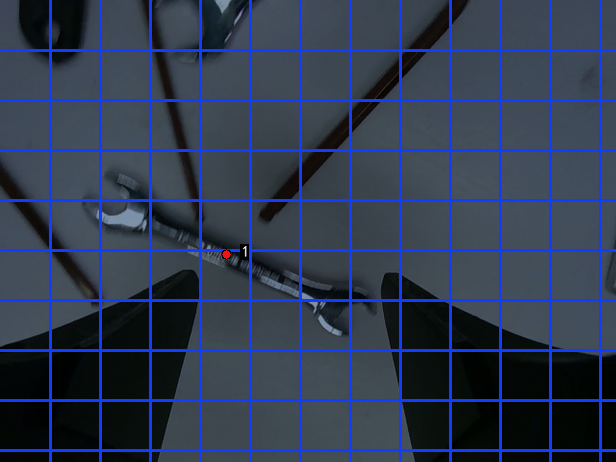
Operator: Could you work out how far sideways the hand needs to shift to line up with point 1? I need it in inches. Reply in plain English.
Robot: Measured sideways from the fingers, the position of point 1 is 1.6 inches to the left.
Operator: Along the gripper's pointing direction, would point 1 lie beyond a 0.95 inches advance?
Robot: Yes
